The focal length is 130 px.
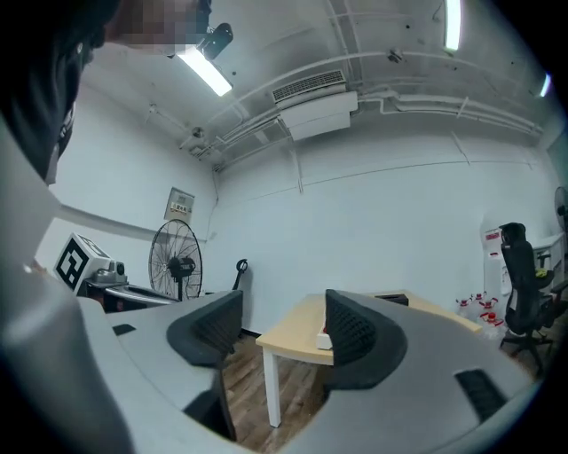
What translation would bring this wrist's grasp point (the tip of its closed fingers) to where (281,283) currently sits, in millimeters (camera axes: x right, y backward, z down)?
(-20, -1462, 671)

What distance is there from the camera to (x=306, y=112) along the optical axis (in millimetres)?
1353

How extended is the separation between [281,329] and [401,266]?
1.305 m

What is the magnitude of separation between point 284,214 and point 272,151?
1239 millimetres

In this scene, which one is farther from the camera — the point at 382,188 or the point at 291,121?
the point at 291,121

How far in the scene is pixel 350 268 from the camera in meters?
1.296

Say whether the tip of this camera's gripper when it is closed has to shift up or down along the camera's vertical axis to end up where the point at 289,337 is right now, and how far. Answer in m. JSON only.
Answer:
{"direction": "down", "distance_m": 0.464}

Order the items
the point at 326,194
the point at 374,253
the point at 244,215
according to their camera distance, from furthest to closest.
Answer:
the point at 244,215, the point at 326,194, the point at 374,253

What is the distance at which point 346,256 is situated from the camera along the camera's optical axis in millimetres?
1340

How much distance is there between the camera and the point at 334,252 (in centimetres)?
140.5

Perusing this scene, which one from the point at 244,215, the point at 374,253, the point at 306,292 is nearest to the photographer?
the point at 374,253

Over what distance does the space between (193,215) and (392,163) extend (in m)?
3.048

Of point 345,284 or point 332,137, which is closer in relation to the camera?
point 345,284

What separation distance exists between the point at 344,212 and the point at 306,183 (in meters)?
0.646

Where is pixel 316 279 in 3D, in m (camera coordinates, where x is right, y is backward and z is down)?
(0.361, -1.411, 0.618)

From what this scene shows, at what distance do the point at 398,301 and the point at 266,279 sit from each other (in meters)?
1.439

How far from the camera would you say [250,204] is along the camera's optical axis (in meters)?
2.078

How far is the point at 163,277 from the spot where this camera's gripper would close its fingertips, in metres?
1.218

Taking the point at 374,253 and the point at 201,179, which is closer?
the point at 374,253

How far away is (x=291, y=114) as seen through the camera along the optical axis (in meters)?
1.393

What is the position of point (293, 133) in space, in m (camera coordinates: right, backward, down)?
(0.131, -1.662, -1.275)

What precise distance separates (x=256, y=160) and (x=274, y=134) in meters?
0.584

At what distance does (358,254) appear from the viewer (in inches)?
50.90

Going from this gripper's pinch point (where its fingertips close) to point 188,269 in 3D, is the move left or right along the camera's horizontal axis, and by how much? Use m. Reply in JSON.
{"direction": "left", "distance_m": 0.768}

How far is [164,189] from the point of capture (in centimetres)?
160.0

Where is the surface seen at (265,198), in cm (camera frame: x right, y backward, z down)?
(-27.3, -198.1, -39.7)

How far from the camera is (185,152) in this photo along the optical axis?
1914mm
